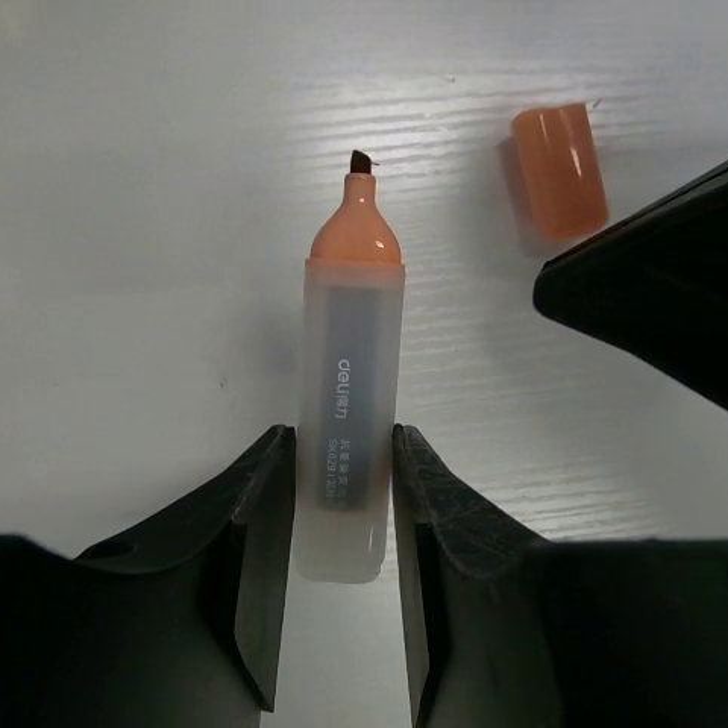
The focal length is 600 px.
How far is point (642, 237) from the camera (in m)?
0.13
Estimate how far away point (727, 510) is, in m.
0.21
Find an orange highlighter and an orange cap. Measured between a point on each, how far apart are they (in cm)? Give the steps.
Orange highlighter: pixel (354, 266), depth ≈ 13.3 cm
Orange cap: pixel (552, 137), depth ≈ 17.9 cm
Difference across the image ≈ 7.6 cm
Depth difference = 17.9 - 13.3 = 4.6 cm
Straight-line distance = sqrt(difference across the image^2 + depth difference^2) = sqrt(7.6^2 + 4.6^2) = 8.9 cm
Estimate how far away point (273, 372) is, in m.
0.19
